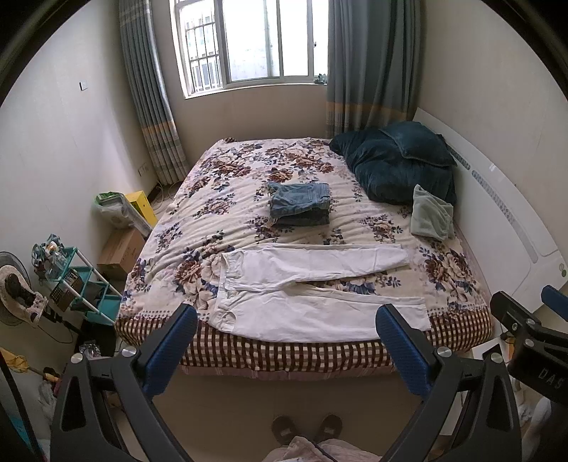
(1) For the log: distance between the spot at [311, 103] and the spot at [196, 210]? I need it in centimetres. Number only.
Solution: 137.8
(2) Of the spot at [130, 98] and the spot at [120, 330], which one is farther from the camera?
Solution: spot at [130, 98]
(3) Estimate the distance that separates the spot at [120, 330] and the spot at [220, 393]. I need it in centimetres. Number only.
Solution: 57.5
